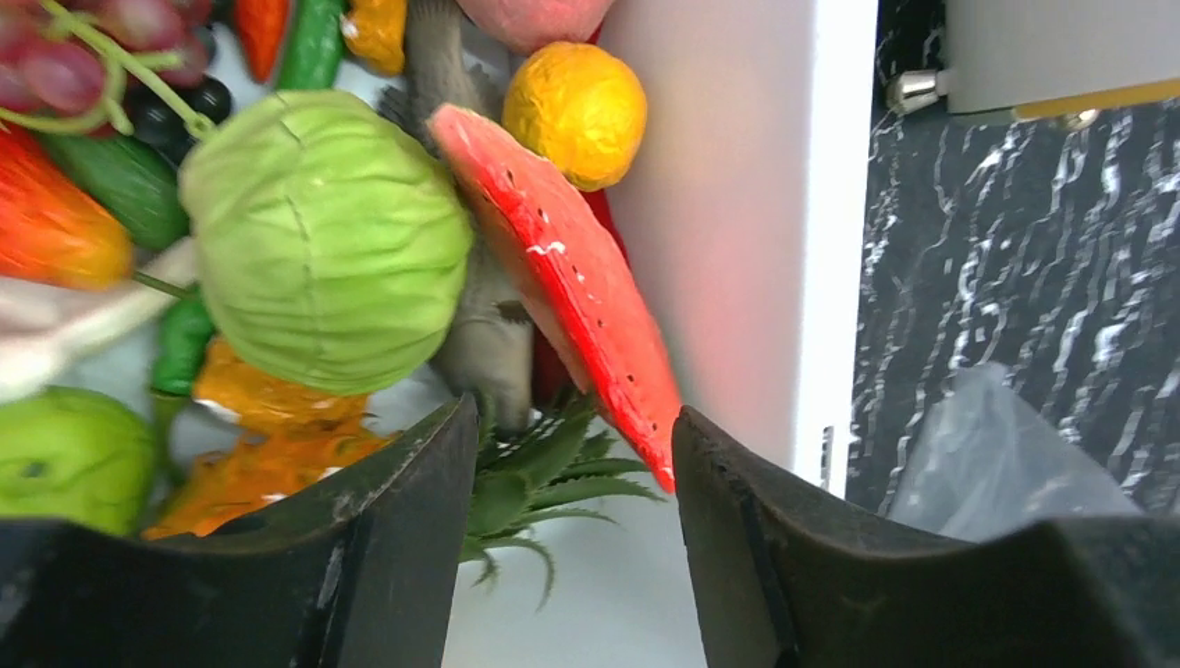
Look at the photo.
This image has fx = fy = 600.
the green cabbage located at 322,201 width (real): 8 cm
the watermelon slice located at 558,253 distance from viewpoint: 20 cm
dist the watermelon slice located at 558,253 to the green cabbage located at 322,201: 7 cm
